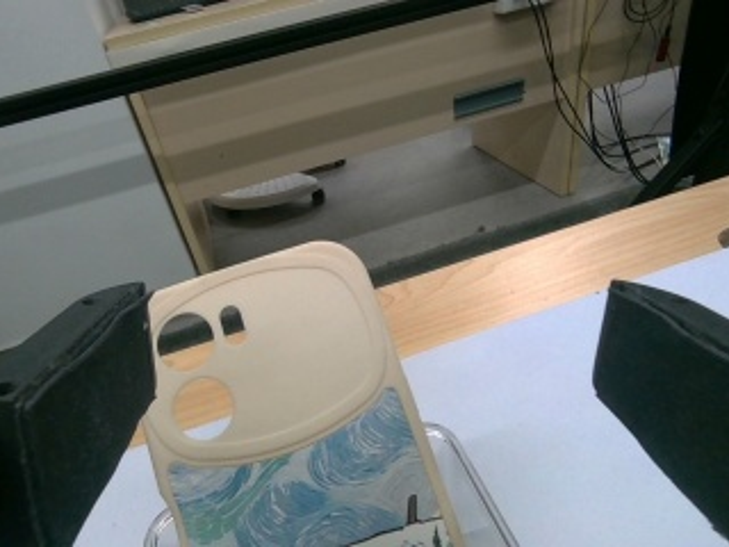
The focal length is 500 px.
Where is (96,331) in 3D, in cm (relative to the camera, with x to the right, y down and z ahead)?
(-4.1, 0.9, 7.3)

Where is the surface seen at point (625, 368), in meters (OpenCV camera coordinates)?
(0.046, 0.017, 0.091)

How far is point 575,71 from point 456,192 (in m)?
0.526

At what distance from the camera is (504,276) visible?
1.240ft

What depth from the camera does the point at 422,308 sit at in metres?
0.363

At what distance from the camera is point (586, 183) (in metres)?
1.712

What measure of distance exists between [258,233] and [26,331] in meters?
0.807

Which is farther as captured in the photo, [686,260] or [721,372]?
[686,260]

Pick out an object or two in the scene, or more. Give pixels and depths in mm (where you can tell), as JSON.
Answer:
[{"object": "clear stand", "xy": [474, 479]}, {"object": "cream phone case", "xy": [292, 377], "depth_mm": 156}]

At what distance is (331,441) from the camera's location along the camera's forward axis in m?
0.152

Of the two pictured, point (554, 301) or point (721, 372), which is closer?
point (721, 372)

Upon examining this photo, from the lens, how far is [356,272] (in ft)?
0.544

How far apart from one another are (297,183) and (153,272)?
2.357 ft

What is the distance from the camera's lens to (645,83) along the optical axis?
1.566m

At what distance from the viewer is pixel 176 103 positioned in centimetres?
114.2

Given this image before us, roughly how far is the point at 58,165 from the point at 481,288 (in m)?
1.110

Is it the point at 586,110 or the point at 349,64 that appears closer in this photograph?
the point at 349,64

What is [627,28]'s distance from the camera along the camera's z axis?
1447 mm
